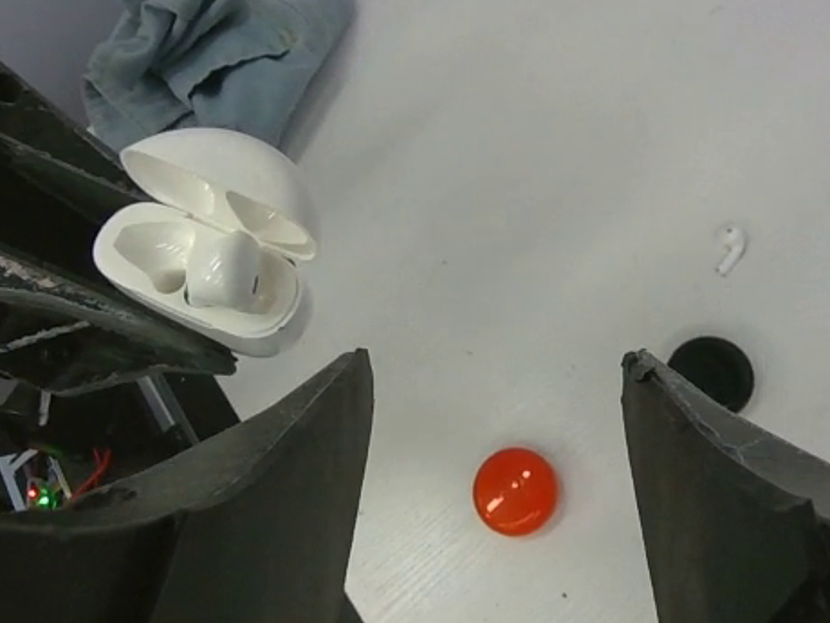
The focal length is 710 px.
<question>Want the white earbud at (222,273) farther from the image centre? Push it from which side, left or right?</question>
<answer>right</answer>
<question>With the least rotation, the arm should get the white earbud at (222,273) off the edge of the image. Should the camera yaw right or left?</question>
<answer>right</answer>
